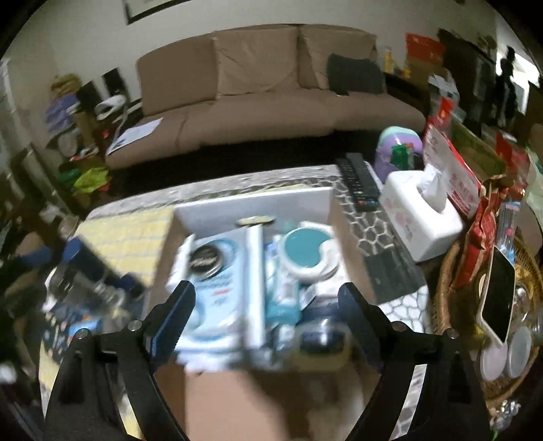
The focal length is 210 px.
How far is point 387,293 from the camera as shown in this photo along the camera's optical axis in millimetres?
288

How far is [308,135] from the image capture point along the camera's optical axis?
0.88 m

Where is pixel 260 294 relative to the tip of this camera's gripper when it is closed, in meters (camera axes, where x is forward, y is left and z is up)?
(0.100, 0.008, -0.042)

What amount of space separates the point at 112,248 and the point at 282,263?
43.0cm

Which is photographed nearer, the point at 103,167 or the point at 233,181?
the point at 233,181

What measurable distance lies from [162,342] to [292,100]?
44.33 inches

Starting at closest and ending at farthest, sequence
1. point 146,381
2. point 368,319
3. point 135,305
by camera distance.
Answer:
point 146,381 < point 368,319 < point 135,305

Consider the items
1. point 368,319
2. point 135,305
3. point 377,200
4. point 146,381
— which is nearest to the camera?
point 146,381

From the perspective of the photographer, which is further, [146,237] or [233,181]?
[233,181]

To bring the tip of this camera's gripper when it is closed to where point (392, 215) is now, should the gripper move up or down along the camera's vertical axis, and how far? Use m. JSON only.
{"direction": "up", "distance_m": 0.056}

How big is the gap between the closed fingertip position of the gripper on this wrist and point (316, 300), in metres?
0.13

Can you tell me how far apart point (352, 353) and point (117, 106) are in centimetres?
152.2

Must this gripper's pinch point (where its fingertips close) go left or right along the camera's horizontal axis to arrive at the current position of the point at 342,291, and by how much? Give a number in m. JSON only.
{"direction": "right", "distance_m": 0.039}

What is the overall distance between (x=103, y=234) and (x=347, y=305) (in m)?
0.61

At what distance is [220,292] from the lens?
245mm

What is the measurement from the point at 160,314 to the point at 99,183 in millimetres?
1482

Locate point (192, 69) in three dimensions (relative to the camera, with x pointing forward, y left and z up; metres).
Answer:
(1.044, 0.496, 1.043)

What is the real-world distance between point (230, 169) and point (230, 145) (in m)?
0.13

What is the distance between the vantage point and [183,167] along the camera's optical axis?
0.97 m

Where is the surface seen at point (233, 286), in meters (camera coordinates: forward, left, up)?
(0.246, 0.040, -0.075)

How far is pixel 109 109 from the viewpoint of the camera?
33.84 inches

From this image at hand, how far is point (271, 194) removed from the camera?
0.31 metres

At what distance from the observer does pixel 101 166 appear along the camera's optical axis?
1.01 meters

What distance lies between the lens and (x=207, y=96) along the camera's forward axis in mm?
1156

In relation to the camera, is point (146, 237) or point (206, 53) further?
point (206, 53)

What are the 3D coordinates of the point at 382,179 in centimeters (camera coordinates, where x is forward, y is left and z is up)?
(45.7, -29.2, 11.6)

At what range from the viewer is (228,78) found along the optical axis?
1.04 meters
